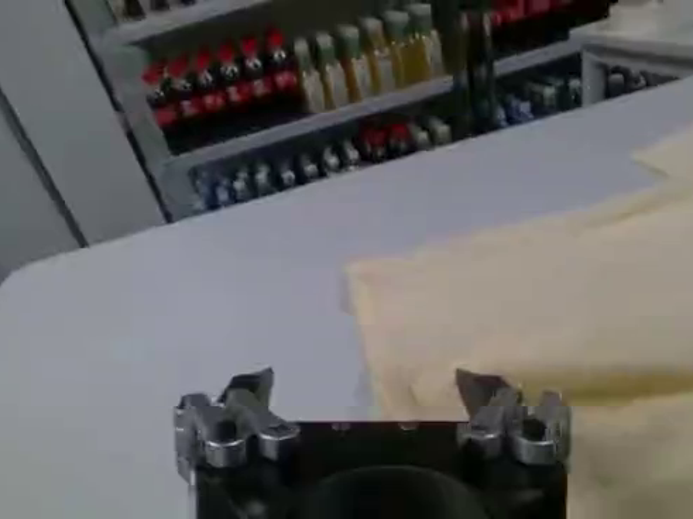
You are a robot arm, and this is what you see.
**Identify the one closer to the camera: point (20, 38) or point (569, 363).**
Point (569, 363)

**Identify the one closer to the camera: point (431, 275) or point (645, 370).**
Point (645, 370)

**Identify the one closer to the camera: point (13, 119) or point (559, 333).**
Point (559, 333)

**Looking at this photo, what's the depth of point (98, 233) in inches?**
Roughly 81.6 in

**From point (569, 363), how far is point (431, 275) in inches?**
Roughly 6.0 in

